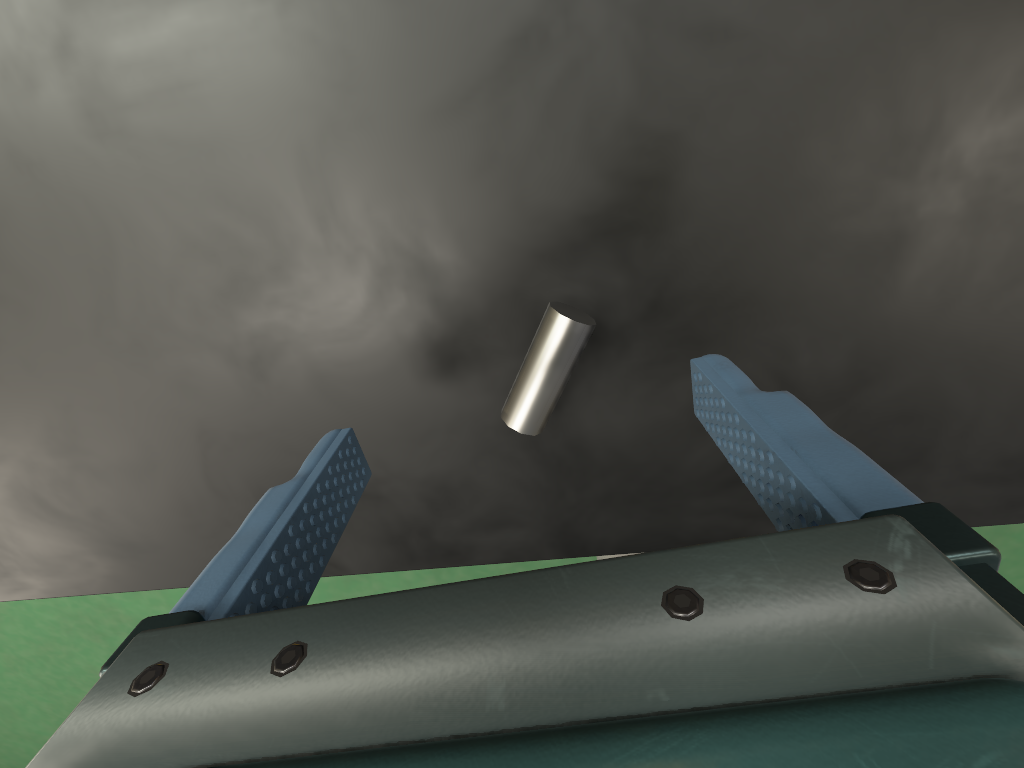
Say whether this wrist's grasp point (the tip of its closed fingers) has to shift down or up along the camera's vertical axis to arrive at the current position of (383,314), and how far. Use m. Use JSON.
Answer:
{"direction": "up", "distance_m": 0.041}

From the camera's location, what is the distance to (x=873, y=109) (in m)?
0.151

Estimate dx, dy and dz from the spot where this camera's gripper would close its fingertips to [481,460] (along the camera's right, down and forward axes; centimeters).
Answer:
(-1.7, 2.5, 6.8)

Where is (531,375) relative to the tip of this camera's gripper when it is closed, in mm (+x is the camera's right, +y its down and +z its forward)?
(5, -15, 27)

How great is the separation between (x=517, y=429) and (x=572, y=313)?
2.05 inches

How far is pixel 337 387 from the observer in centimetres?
20.7

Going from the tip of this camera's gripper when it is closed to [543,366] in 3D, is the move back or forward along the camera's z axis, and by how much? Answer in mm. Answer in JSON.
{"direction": "forward", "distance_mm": 25}

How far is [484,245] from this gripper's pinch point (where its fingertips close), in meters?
0.071

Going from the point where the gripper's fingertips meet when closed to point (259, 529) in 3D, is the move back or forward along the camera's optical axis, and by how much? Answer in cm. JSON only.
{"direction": "back", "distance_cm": 4.2}

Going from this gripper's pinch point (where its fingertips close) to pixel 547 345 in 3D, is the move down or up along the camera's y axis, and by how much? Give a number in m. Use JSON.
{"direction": "up", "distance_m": 0.026}

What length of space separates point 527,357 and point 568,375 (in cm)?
1.8

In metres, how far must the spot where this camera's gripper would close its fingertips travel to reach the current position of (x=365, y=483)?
0.056

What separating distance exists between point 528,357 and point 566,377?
17 millimetres

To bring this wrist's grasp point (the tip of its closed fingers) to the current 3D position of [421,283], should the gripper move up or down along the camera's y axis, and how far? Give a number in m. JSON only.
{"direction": "up", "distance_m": 0.052}

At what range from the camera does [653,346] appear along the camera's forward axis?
191 mm

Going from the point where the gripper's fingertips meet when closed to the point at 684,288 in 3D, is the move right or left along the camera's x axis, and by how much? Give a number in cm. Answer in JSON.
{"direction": "right", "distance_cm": 6.5}

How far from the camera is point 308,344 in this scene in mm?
199

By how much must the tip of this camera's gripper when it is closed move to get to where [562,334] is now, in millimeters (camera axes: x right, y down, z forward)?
(16, -30, 18)

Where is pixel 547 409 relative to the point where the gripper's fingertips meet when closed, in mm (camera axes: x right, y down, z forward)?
(12, -2, 34)

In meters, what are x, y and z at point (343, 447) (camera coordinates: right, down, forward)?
(-0.053, 0.020, 0.146)
